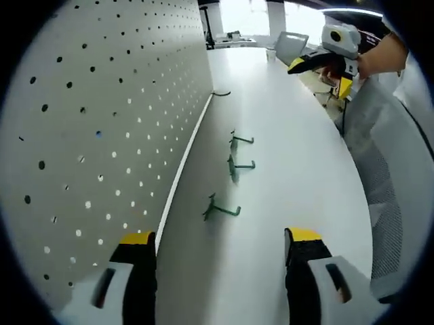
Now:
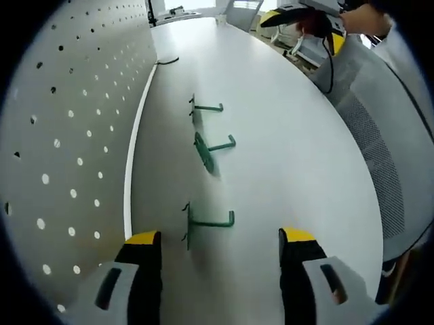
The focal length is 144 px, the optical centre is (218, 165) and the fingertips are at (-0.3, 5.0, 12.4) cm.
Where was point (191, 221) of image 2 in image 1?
[212, 205]
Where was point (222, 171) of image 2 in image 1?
[241, 182]
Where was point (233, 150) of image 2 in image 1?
[253, 171]
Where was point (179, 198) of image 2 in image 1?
[209, 189]
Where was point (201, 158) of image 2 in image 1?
[229, 170]
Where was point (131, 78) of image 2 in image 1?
[186, 101]
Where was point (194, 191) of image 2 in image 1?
[219, 188]
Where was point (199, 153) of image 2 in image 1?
[229, 167]
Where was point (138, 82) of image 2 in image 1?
[193, 106]
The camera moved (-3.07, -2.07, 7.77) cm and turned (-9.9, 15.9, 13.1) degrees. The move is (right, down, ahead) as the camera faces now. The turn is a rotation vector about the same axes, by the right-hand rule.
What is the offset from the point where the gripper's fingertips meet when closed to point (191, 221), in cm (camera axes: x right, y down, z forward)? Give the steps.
In image 1: (212, 205)
Lens distortion: small
Corrected for the turn = (212, 205) rotated by (9.9, -15.9, -13.1) degrees = (178, 185)
Disparity in y = 185 - 221 = -36 px
Pixels from centre = 185 - 165 = 20 px
Depth = (focal length * move down - pixels from centre * move ahead) / disparity = (144 * (-2.07) - 20 * 7.77) / (-36) = (-298.08 - 155.4) / (-36) = -453.48 / (-36) = 12.6 cm
Right of the camera ~ -2.6 cm
Down from the camera ~ 5.2 cm
Offset = (right, down, depth) - fingertips = (-2.6, 5.2, 12.6) - (-0.3, 5.0, 12.4) = (-2.3, 0.2, 0.2) cm
Between the fingers? maybe
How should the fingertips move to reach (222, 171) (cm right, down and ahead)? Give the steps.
In image 1: (241, 182)
Lens distortion: small
Corrected for the turn = (241, 182) rotated by (9.9, -15.9, -13.1) degrees = (201, 156)
Disparity in x = 201 - 222 = -21 px
Pixels from centre = 201 - 218 = -17 px
Depth = (focal length * move right - pixels from centre * move ahead) / disparity = (144 * (-3.07) - (-17) * 7.77) / (-21) = (-442.08 - (-132.09)) / (-21) = -309.99 / (-21) = 14.8 cm
Right of the camera = (x - centre x) * depth / focal length = (222 - 218) * 14.8 / 144 = 0.4 cm
Down from the camera = (y - centre y) * depth / focal length = (171 - 165) * 14.8 / 144 = 0.6 cm
Offset = (right, down, depth) - fingertips = (0.4, 0.6, 14.8) - (-0.3, 5.0, 12.4) = (0.7, -4.4, 2.4) cm
Between the fingers? no
